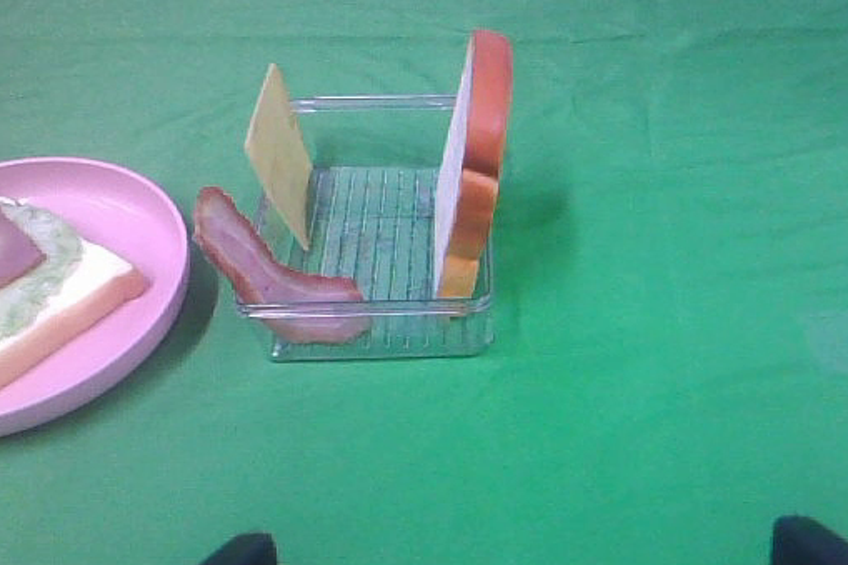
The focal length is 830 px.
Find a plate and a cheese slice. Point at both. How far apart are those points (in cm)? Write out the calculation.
Plate: pixel (117, 199), depth ~ 52.4 cm
Cheese slice: pixel (279, 130), depth ~ 50.9 cm
Gap across the image ~ 11.2 cm
Depth gap = 52.4 - 50.9 = 1.5 cm
Straight-line distance = sqrt(gap across the image**2 + depth gap**2) = sqrt(11.2**2 + 1.5**2) = 11.3 cm
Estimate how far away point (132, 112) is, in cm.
60.9
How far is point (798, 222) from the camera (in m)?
0.540
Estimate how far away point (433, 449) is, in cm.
42.6
